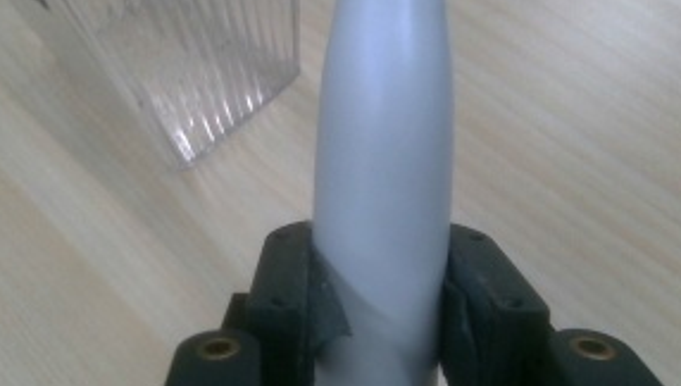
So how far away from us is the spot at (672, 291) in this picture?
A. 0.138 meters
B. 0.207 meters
B

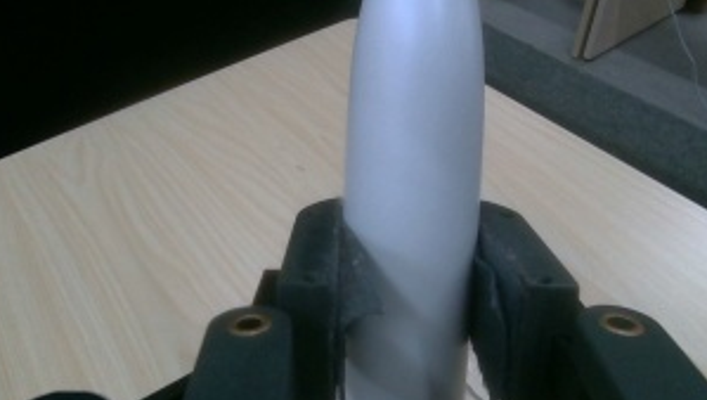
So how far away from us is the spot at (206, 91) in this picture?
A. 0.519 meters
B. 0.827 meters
A

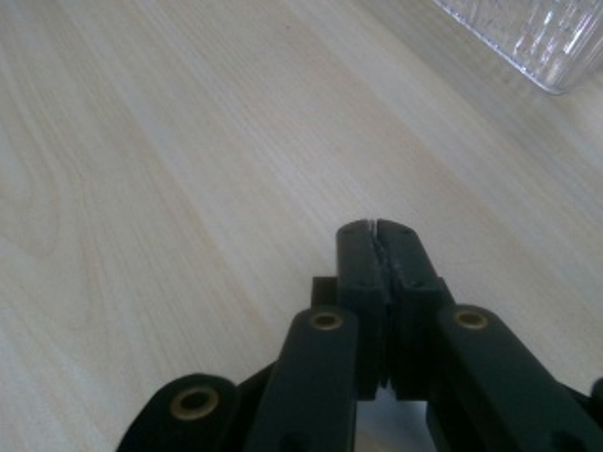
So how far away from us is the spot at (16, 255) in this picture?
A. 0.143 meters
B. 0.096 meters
A

